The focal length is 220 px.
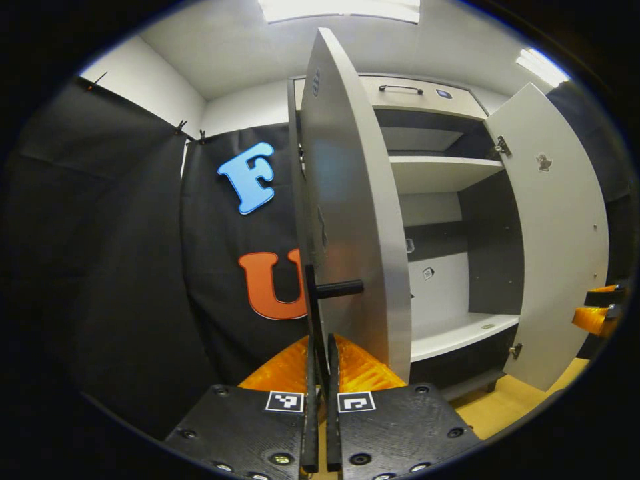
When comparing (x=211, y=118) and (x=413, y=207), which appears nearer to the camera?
(x=413, y=207)

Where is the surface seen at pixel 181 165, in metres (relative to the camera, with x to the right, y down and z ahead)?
(-0.570, -0.347, 0.692)

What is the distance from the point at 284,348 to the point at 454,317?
58.5 cm

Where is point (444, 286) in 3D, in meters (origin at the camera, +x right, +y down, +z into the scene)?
(0.380, 0.160, 0.559)

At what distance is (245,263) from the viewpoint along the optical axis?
2.250ft

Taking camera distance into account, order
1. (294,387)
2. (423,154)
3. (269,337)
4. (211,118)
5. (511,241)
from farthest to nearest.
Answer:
(211,118)
(269,337)
(423,154)
(511,241)
(294,387)

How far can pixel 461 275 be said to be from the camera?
1.816 feet

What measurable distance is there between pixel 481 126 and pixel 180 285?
1026 millimetres

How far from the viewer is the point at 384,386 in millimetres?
72

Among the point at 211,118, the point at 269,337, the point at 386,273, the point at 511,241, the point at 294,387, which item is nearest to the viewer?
the point at 294,387

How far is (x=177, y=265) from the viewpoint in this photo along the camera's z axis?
1.981 feet

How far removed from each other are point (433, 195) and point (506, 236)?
26.4 cm

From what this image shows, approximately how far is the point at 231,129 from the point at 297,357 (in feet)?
5.224

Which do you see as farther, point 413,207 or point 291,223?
point 291,223

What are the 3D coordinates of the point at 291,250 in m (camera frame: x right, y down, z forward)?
(-0.098, 0.039, 0.710)

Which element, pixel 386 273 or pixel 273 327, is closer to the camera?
pixel 386 273

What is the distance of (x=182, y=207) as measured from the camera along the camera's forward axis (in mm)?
687

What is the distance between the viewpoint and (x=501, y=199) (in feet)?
1.211

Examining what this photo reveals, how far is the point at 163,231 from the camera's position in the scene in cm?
57.1

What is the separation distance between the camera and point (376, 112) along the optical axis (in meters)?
0.349

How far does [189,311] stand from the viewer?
0.588 metres

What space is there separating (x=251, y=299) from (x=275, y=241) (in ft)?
0.781

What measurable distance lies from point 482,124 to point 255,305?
2.952ft
